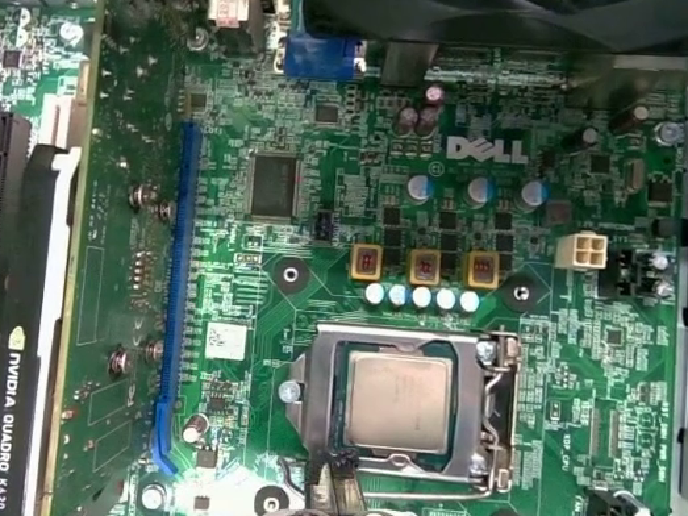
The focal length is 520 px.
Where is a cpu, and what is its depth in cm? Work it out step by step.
Location: (401, 398)
Opposite edges: (346, 398), (449, 405)
Size in pixels = √((449 - 346)² + (405 - 398)²) = 103 px
Real size ≈ 3.2 cm
Depth = focal length · real size / size in pixels = 520 · 3.2 / 103 = 16.2 cm
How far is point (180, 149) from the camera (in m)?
0.164
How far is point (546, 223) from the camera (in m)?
0.166
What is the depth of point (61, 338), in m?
0.106
